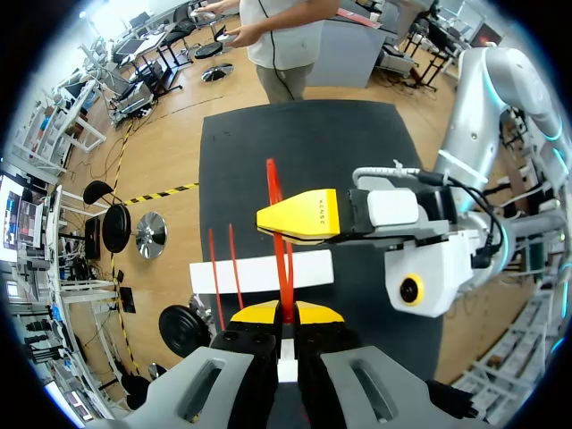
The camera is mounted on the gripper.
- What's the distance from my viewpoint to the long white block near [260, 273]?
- Looks like 33.5 cm.
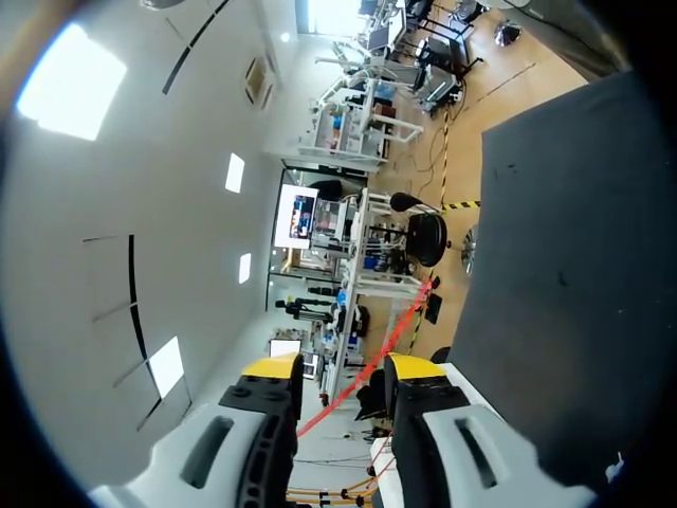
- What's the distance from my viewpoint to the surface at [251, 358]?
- Looks like 374.4 cm.
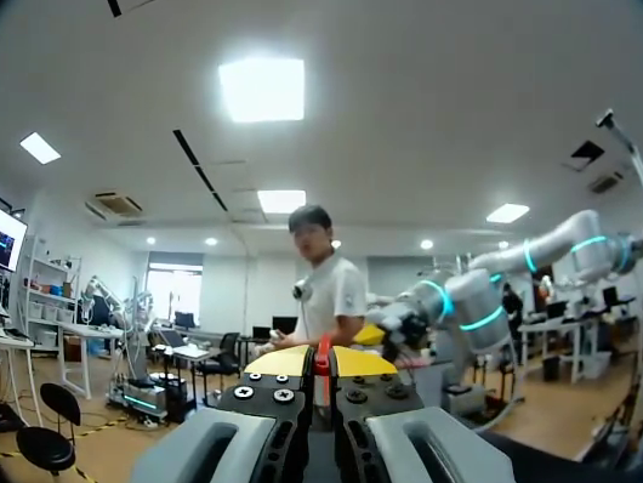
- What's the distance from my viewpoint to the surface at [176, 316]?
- Looks like 477.0 cm.
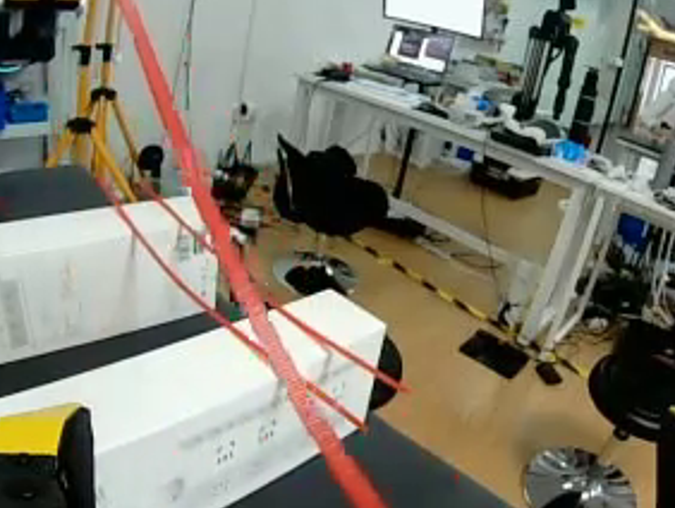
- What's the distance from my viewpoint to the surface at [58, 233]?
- Looks like 39.8 cm.
